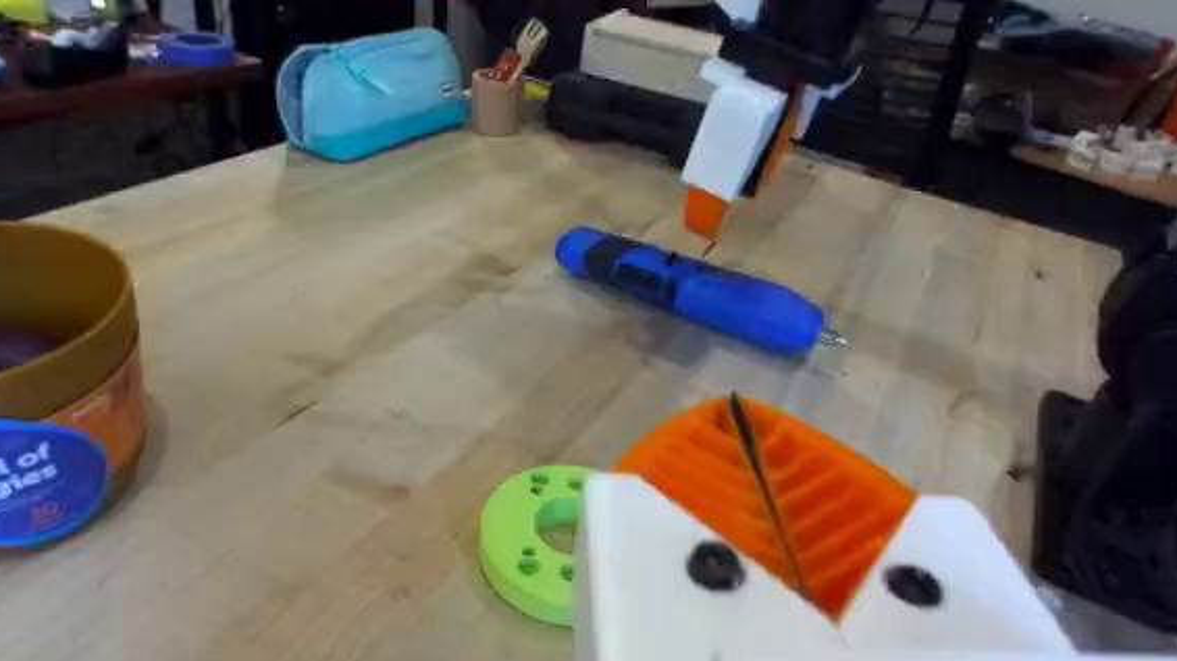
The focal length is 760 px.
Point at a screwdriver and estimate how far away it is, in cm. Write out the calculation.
Location: (718, 298)
Opposite edges: (565, 236), (839, 344)
Size in pixels = sqrt((839 - 565)^2 + (344 - 236)^2) = 295 px
Actual size: about 22.7 cm
Distance = focal length * actual size / size in pixels = 760 * 22.7 / 295 = 58.5 cm
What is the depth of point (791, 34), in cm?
41.4
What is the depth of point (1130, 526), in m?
0.413
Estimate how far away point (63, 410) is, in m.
0.304
